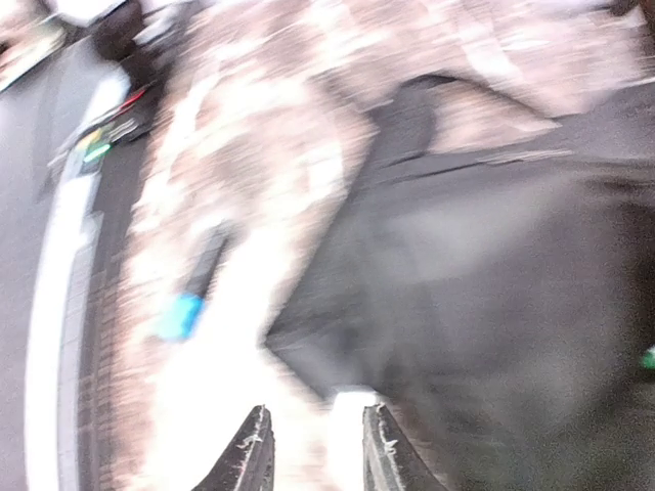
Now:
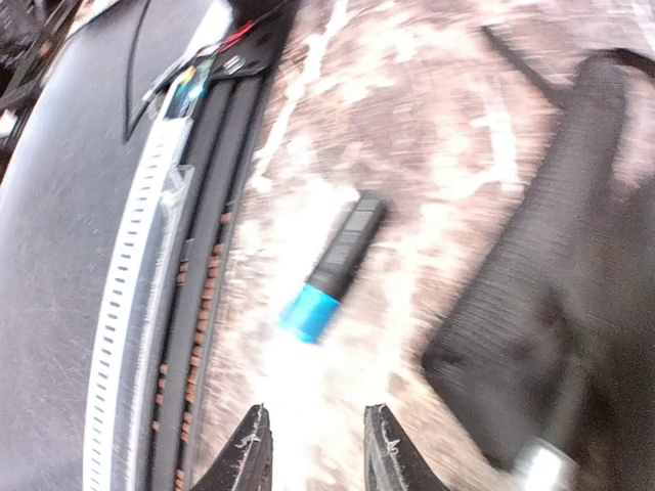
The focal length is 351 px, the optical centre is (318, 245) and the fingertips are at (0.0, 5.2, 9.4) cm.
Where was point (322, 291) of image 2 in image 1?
[192, 297]
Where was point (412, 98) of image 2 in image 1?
[263, 140]
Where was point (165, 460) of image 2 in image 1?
[93, 458]
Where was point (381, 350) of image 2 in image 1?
[236, 336]
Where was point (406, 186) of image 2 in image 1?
[255, 211]
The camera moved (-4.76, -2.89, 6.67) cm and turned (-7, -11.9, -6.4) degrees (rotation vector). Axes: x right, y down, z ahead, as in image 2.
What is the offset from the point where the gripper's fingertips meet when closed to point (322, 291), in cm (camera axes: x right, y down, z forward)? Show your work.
In image 1: (192, 297)
Lens distortion: too large to triangulate
Depth by eye ≈ 21.7 cm
Right of the camera = (x - centre x) * depth / focal length = (322 - 318) * 21.7 / 351 = 0.2 cm
Down from the camera = (y - centre y) * depth / focal length = (291 - 245) * 21.7 / 351 = 2.8 cm
Offset = (right, down, depth) - fingertips = (0.2, 2.8, 21.7) - (0.0, 5.2, 9.4) = (0.2, -2.4, 12.3) cm
Would closing now pinch that exact spot? no
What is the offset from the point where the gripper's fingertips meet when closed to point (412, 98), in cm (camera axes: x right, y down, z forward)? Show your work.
In image 1: (263, 140)
Lens distortion: too large to triangulate
Depth by eye ≈ 25.1 cm
Right of the camera ≈ 7.4 cm
Down from the camera ≈ -11.5 cm
Offset = (right, down, depth) - fingertips = (7.4, -11.5, 25.1) - (0.0, 5.2, 9.4) = (7.4, -16.7, 15.7) cm
Would closing now pinch that exact spot? no
